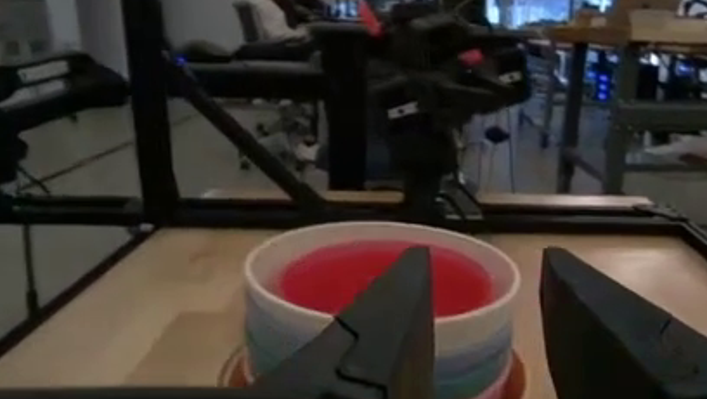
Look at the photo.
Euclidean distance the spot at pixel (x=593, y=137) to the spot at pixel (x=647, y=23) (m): 0.875
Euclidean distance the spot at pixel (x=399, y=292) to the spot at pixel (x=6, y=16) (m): 5.756
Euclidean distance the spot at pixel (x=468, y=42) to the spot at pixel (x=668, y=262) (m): 0.373
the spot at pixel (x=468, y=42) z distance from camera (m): 0.601
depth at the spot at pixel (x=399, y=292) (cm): 8.4
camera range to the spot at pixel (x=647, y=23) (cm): 205.0
